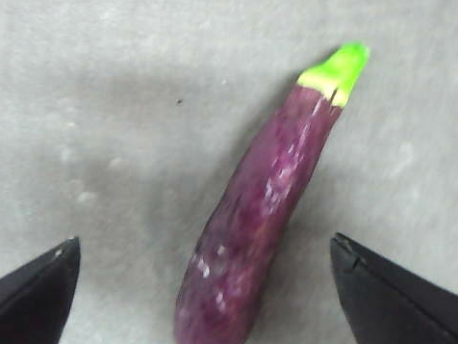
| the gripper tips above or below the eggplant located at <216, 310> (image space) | above |
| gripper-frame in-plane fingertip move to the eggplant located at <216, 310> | right: 0.2 inches and down: 2.6 inches |
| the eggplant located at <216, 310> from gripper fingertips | 3.3 inches |
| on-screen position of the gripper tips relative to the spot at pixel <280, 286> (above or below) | above |
